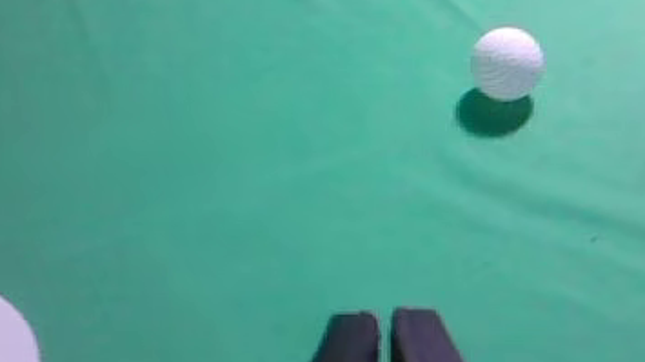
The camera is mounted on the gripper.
Operator: Does the ball measure less than 2.8 inches from side to side?
Robot: yes
